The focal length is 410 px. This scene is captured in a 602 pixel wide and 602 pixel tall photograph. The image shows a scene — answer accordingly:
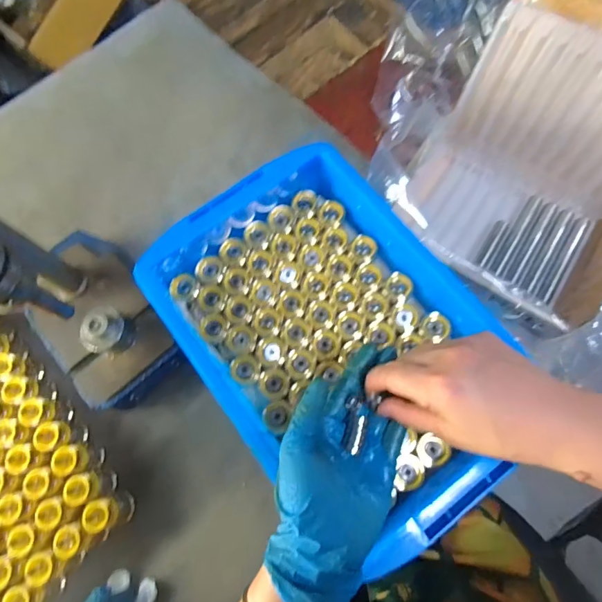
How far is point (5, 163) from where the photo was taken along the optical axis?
54.6cm

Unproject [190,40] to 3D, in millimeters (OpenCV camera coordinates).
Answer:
(-161, -381, 596)

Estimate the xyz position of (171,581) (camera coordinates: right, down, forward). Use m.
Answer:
(-0.133, 0.289, 0.419)

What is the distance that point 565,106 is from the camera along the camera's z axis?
43.3cm

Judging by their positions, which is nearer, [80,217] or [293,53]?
[80,217]

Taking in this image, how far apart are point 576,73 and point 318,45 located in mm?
371

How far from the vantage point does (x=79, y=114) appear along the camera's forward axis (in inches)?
23.01

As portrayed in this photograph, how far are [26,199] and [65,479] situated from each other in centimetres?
37.4

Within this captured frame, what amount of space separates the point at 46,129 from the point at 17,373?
0.36 meters

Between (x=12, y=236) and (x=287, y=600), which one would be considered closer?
(x=287, y=600)

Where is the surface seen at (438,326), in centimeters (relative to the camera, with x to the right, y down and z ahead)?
(13.8, 2.6, 41.0)

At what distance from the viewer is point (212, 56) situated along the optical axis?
23.02 inches

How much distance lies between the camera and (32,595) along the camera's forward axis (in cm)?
37.5

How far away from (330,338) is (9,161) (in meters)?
0.50

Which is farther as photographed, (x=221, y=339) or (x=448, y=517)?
(x=221, y=339)

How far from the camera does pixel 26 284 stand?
0.934 feet

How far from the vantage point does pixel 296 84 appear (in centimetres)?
60.3

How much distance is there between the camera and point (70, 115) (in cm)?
58.5

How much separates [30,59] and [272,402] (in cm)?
130.1

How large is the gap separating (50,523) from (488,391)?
40.9cm

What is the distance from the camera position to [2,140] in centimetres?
55.6

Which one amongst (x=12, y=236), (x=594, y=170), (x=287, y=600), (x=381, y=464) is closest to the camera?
(x=287, y=600)

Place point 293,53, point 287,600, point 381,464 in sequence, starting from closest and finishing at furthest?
point 287,600, point 381,464, point 293,53
